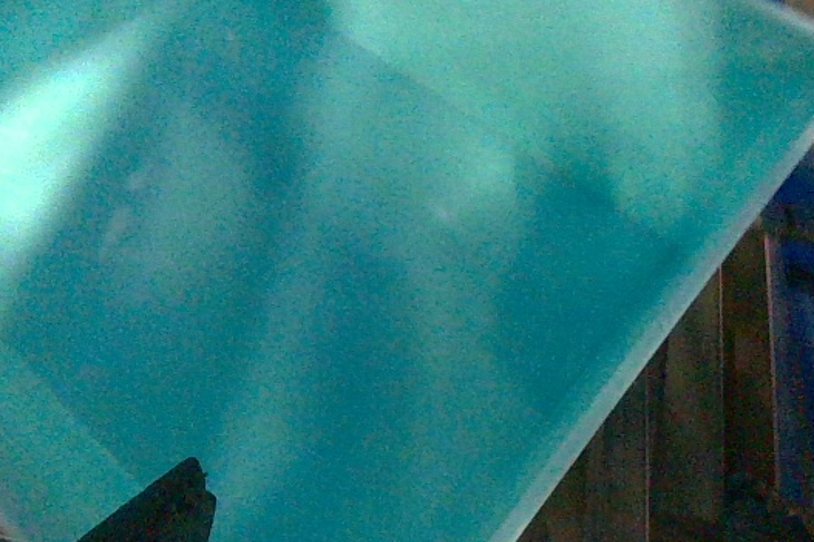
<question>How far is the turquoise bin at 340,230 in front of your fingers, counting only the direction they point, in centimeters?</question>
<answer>Still 18.2 cm.</answer>
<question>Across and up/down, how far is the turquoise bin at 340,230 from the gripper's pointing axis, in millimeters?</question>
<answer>Go 43 mm to the left and 22 mm down.</answer>
